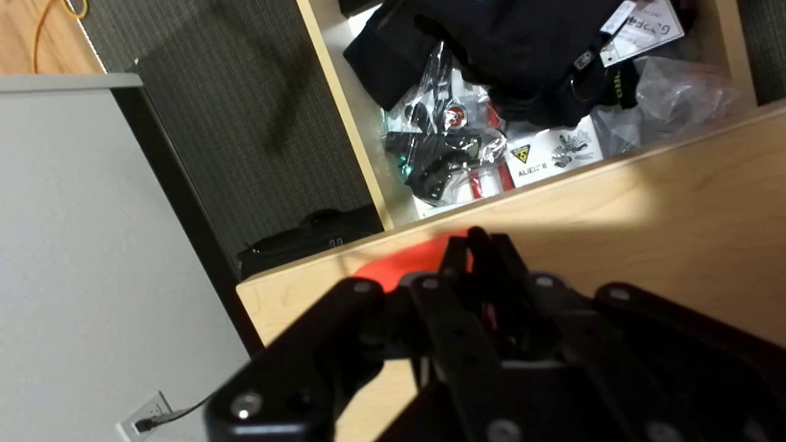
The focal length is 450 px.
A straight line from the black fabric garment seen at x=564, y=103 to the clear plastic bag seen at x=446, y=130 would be 124 mm long.
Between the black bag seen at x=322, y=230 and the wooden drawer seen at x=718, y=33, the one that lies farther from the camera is the black bag.
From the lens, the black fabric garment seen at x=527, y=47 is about 360 mm away.
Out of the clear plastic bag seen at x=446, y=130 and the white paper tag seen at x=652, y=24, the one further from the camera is the clear plastic bag.
